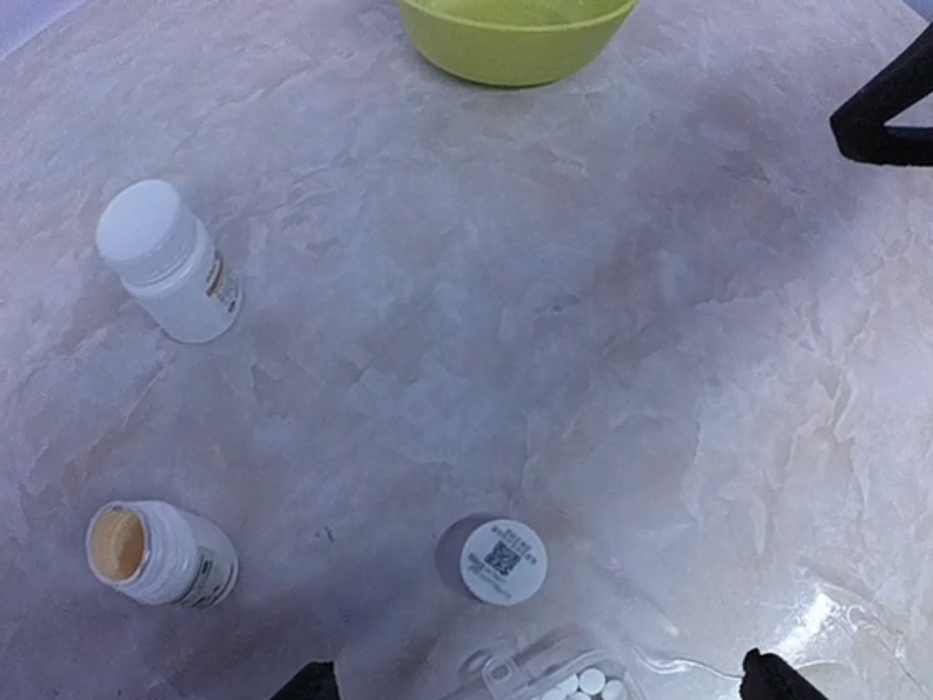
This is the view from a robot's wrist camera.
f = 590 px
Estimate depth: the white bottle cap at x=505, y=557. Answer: 16.7 cm
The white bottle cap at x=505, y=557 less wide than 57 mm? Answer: Yes
